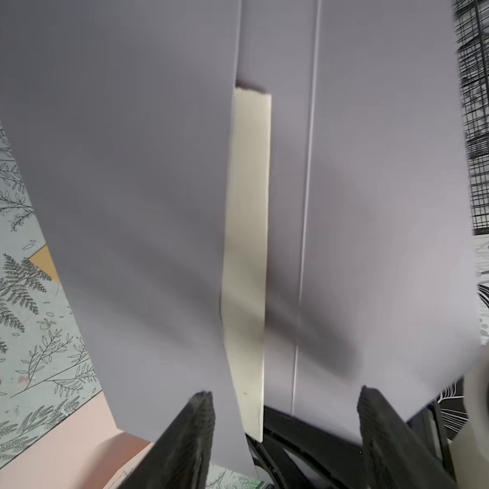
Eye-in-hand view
Question: Depth reading at the cream letter paper? Roughly is fine.
Answer: 0.09 m

Question: I want to know how far the pale lilac paper envelope is from the camera. Roughly is fine.
Answer: 0.09 m

